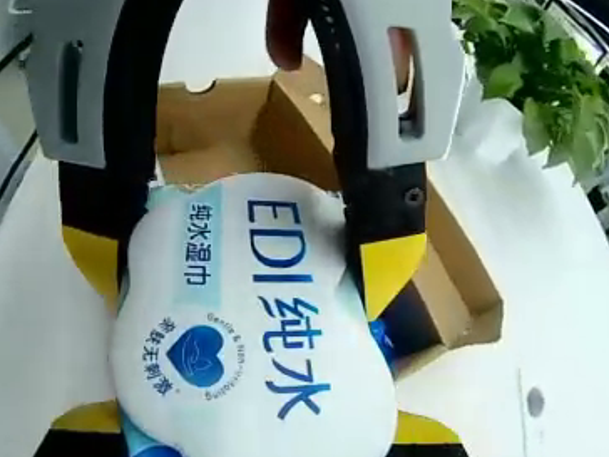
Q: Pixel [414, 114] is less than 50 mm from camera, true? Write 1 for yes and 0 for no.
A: 0
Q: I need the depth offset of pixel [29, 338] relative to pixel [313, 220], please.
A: About 83 mm.
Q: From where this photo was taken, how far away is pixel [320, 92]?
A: About 386 mm.
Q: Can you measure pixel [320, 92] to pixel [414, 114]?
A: About 337 mm.
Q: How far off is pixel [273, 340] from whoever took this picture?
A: About 84 mm.
